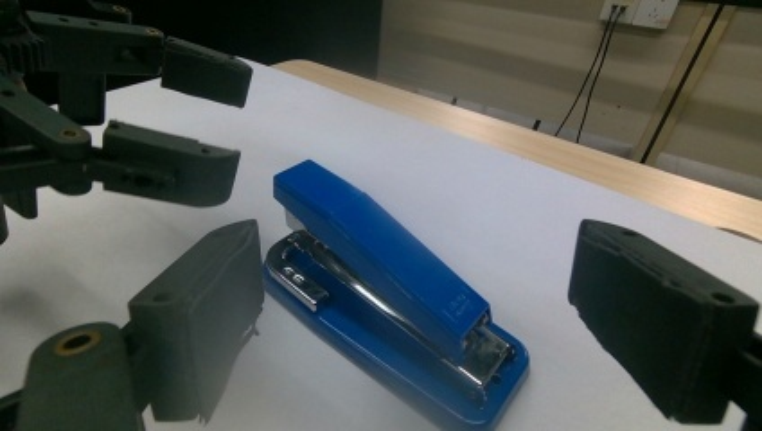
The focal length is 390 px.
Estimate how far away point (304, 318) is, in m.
0.18
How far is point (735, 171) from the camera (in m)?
1.12
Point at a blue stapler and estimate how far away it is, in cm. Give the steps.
Pixel: (345, 272)
Opposite edges: (298, 227), (506, 407)
Size in the image = sqrt((506 - 298)**2 + (407 - 227)**2) = 275 px
Real size ~ 12.2 cm
Depth = focal length * real size / size in the image = 390 * 12.2 / 275 = 17.3 cm
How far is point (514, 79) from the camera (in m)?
1.34
